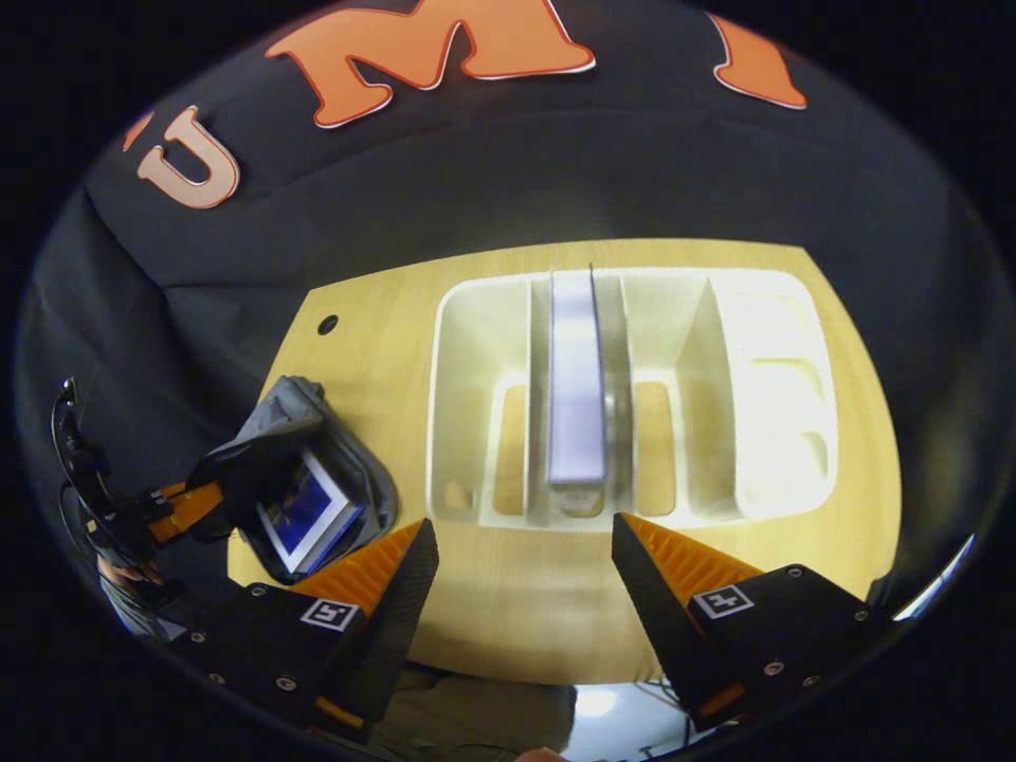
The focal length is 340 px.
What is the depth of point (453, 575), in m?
0.332
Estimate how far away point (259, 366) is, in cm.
86.2
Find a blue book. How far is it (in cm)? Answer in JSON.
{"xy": [306, 513], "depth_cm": 36.1}
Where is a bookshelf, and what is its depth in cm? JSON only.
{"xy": [772, 402], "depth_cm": 20.6}
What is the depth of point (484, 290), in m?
0.297
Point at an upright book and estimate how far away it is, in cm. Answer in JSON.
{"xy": [575, 392], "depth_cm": 17.0}
